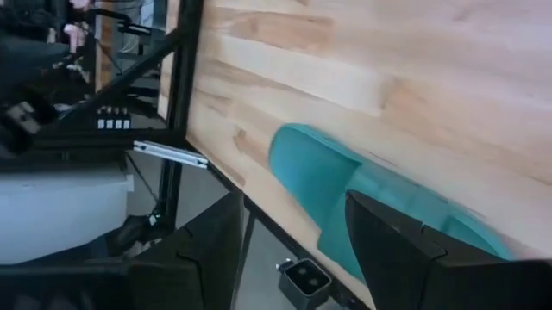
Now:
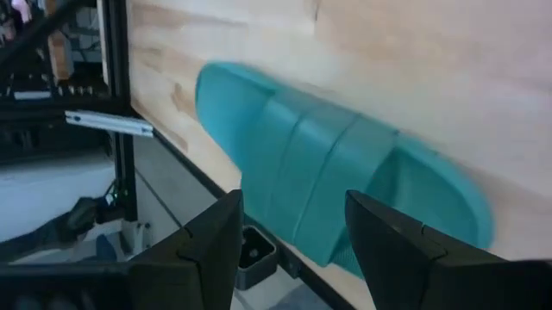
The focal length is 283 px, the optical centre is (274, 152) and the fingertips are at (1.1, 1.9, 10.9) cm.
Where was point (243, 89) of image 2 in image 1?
[322, 153]
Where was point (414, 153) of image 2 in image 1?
[460, 219]
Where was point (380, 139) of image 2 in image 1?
[438, 208]
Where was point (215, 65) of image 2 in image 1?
[294, 129]
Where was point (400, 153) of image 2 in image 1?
[452, 219]
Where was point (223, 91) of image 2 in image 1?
[300, 150]
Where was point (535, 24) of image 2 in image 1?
out of view
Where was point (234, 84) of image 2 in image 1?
[313, 147]
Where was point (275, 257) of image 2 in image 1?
[329, 287]
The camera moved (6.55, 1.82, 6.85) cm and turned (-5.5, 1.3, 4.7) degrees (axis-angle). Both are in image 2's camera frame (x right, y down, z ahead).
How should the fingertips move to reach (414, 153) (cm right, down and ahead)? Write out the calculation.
Match in image 1: (460, 219)
Lens distortion: small, but the point shifts too little to triangulate reliably
Estimated depth ≈ 14.3 cm
Right of the camera = (x - centre x) · depth / focal length = (414 - 274) · 14.3 / 283 = 7.1 cm
Down from the camera = (y - centre y) · depth / focal length = (153 - 152) · 14.3 / 283 = 0.1 cm
From the fingertips = (right, down, depth) - fingertips = (7.1, 0.1, 14.3) - (1.1, 1.9, 10.9) = (6.0, -1.8, 3.4) cm
Between the fingers? no
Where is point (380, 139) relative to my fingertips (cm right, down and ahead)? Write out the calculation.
Match in image 1: (438, 208)
Lens distortion: small
With the camera's turn undone = (438, 208) rotated by (5.5, -1.3, -4.7) degrees = (430, 167)
Disparity in x = 430 - 380 = 50 px
Pixels from centre = 430 - 274 = 156 px
Depth = (focal length · move right - pixels from centre · move ahead) / disparity = (283 · 6.55 - 156 · 6.85) / 50 = (1853.65 - 1068.6) / 50 = 785.05 / 50 = 15.7 cm
Right of the camera = (x - centre x) · depth / focal length = (380 - 274) · 15.7 / 283 = 5.9 cm
Down from the camera = (y - centre y) · depth / focal length = (139 - 152) · 15.7 / 283 = -0.7 cm
From the fingertips = (right, down, depth) - fingertips = (5.9, -0.7, 15.7) - (1.1, 1.9, 10.9) = (4.8, -2.6, 4.8) cm
Between the fingers? no
